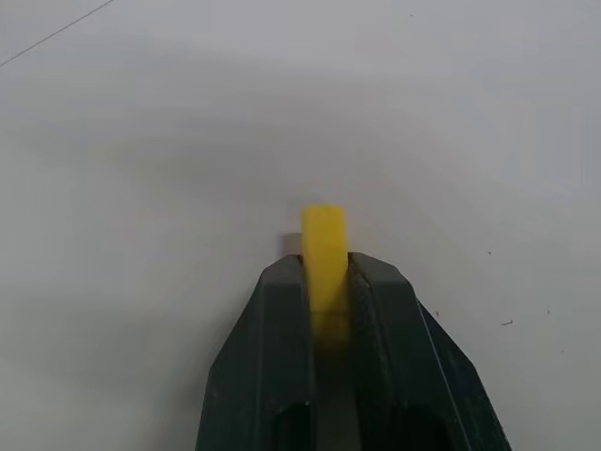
Say which is more distant from the camera: point (421, 228) or point (270, 327).
A) point (421, 228)
B) point (270, 327)

A

From the camera's point of view, is point (369, 257) or point (303, 349) farther away?
A) point (369, 257)
B) point (303, 349)

A

Based on this photo, what's the distance between point (303, 349) and the small yellow cap at (324, 247)?
A) 31 millimeters
B) 21 millimeters

A

Quick one: depth of point (28, 402)?
A) 158 millimeters
B) 82 millimeters

B

